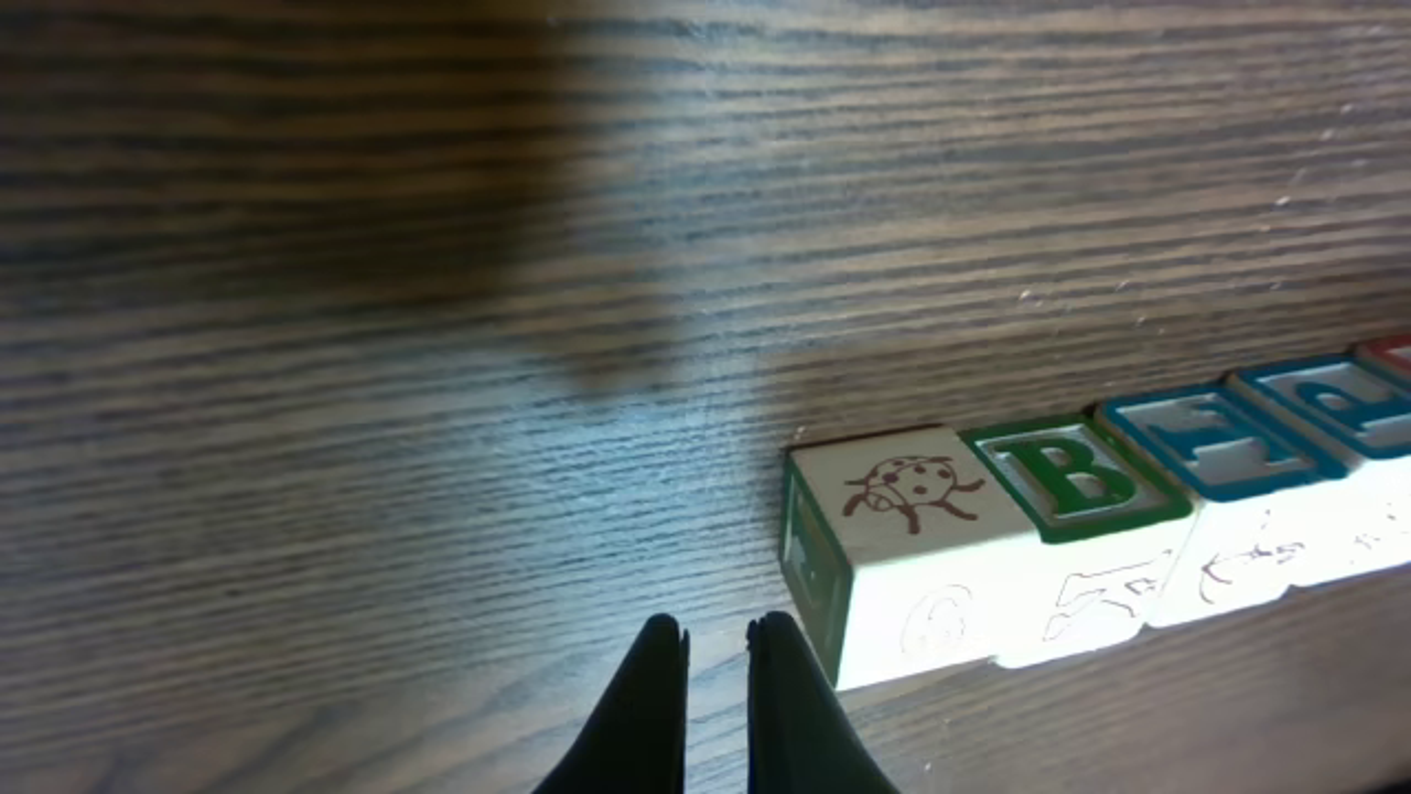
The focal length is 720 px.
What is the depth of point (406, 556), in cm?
11.8
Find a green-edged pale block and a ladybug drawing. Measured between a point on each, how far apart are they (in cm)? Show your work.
Green-edged pale block: at (1105, 506), depth ≈ 11.4 cm
Ladybug drawing: at (909, 484), depth ≈ 11.6 cm
Offset across the image ≈ 3.1 cm
Depth offset = 11.6 − 11.4 = 0.2 cm
Total distance = √(offset across the image² + depth offset²) = √(3.1² + 0.2²) = 3.1 cm
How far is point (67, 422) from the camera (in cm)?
9.3
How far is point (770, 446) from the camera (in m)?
0.12
